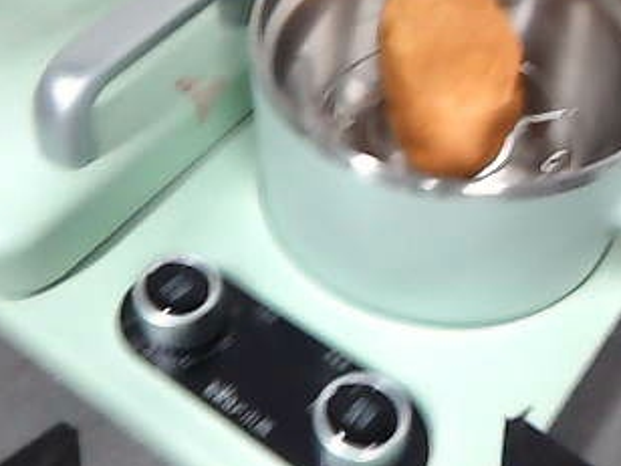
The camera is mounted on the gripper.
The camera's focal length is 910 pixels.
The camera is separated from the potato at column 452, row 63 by 13 inches.
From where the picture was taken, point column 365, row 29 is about 15 inches away.
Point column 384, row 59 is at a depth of 14 inches.
